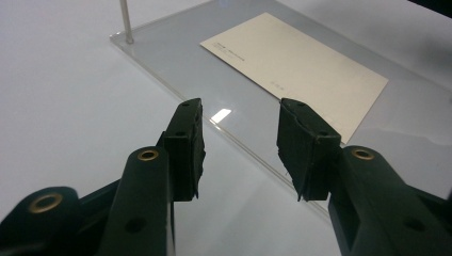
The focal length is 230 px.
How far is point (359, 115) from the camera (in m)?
0.228
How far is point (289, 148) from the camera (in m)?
0.099
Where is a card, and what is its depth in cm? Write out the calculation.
Position in the image: (297, 68)
Endpoints: (238, 25), (366, 111)
Size in pixels = sqrt((366 - 238)^2 + (111 - 25)^2) = 154 px
Physical size: about 18.5 cm
Depth = focal length * physical size / size in pixels = 230 * 18.5 / 154 = 27.6 cm
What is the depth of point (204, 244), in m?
0.138
